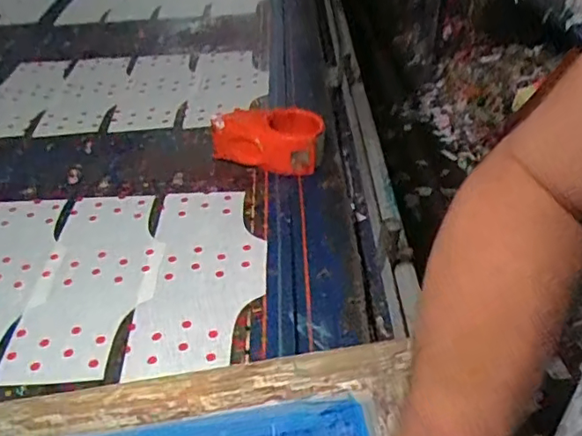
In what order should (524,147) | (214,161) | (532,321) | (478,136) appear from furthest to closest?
1. (478,136)
2. (214,161)
3. (524,147)
4. (532,321)

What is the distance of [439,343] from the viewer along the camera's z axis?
0.315 metres

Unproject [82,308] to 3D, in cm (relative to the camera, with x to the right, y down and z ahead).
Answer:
(-22.3, 9.6, 60.7)

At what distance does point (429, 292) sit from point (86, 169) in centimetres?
60.4

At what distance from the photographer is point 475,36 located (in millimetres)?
2697

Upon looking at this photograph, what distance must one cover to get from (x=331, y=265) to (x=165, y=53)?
64.2 centimetres

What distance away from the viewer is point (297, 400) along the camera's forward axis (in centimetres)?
42.0

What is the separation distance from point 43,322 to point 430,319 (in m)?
0.428

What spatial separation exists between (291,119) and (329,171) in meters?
0.090

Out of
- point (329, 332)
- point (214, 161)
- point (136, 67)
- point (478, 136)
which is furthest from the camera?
point (478, 136)

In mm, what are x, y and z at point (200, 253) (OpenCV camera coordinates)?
(-105, 41, 660)

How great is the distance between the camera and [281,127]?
30.35 inches

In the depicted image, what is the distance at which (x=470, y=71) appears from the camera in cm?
259.5

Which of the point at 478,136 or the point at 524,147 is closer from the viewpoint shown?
the point at 524,147

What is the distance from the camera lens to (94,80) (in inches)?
40.02

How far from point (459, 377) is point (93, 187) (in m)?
0.607

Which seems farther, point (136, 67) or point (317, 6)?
point (317, 6)

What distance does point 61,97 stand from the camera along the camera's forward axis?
97.8 centimetres

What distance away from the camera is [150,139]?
0.867 meters

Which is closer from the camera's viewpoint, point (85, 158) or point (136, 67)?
point (85, 158)

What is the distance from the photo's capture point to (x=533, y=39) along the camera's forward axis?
8.238ft

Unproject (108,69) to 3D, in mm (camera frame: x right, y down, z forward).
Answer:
(-331, -270, 1035)

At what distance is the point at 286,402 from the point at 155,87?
0.727 metres
